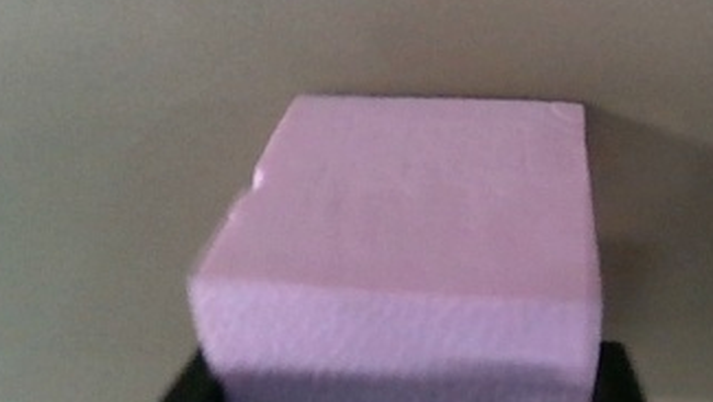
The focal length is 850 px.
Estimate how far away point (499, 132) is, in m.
0.156
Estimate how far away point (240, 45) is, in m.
0.174
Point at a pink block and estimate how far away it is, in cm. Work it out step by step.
Pixel: (395, 295)
Endpoints: (197, 327), (598, 339)
Size in the image = sqrt((598 - 197)**2 + (339 - 327)**2) = 401 px
True size ~ 5.8 cm
Distance = focal length * true size / size in the image = 850 * 5.8 / 401 = 12.3 cm
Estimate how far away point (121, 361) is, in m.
0.215
